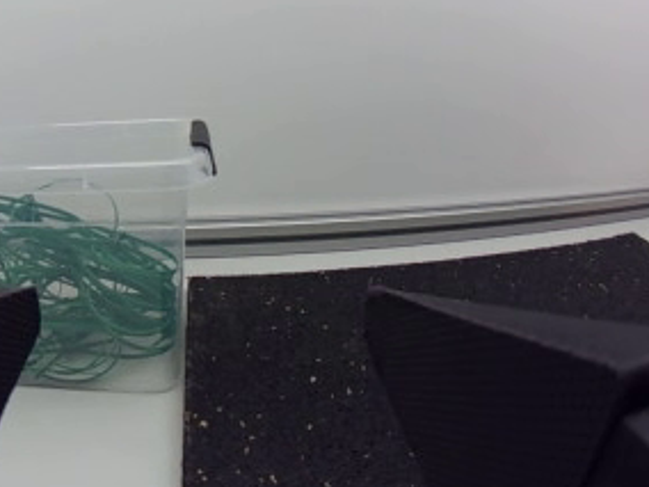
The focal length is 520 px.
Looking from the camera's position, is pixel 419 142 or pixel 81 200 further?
pixel 419 142

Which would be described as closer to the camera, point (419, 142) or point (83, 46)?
point (83, 46)

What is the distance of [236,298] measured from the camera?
0.479 m

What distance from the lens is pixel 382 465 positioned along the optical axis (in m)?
0.292

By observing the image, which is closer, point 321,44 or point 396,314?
point 396,314

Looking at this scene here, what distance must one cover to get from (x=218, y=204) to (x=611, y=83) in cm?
63.8

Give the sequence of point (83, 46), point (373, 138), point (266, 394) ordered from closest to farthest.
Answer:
point (266, 394)
point (83, 46)
point (373, 138)

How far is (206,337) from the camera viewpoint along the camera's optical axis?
1.353ft

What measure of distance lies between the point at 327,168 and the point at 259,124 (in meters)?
0.103

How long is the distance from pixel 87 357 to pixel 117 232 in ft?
0.343

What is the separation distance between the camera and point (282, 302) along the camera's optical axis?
47.9cm

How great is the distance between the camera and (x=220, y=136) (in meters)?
0.598

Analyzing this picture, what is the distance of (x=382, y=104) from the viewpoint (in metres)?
0.634

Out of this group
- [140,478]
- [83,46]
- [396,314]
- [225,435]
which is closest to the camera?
[396,314]

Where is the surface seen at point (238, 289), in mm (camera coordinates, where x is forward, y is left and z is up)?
(499, 82, -45)

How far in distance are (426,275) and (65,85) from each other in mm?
462

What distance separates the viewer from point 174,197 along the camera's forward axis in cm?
29.0

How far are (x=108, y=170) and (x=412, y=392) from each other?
0.232 meters

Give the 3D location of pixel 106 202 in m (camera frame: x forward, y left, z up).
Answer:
(0.280, 0.125, 0.022)

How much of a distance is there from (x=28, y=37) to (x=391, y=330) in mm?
586

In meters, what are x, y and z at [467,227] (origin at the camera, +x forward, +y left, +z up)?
(0.680, -0.193, 0.017)

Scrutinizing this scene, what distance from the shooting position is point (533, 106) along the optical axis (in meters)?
0.691

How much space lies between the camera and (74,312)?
12.29 inches
